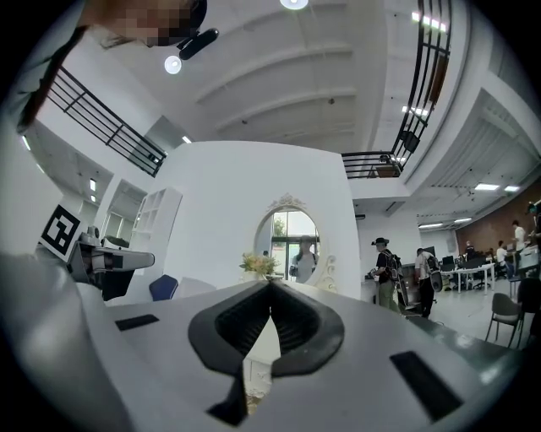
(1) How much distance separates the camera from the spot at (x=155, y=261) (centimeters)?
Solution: Roughly 112.1 cm from the viewpoint.
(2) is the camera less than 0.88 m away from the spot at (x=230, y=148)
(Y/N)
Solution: N
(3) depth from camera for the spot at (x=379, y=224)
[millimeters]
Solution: Close to 2802 mm.
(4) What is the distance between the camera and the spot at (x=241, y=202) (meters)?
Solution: 1.085 m or so.
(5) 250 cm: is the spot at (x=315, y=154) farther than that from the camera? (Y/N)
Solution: N
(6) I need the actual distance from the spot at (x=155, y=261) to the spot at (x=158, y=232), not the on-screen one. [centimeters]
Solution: Just about 35.0 cm.
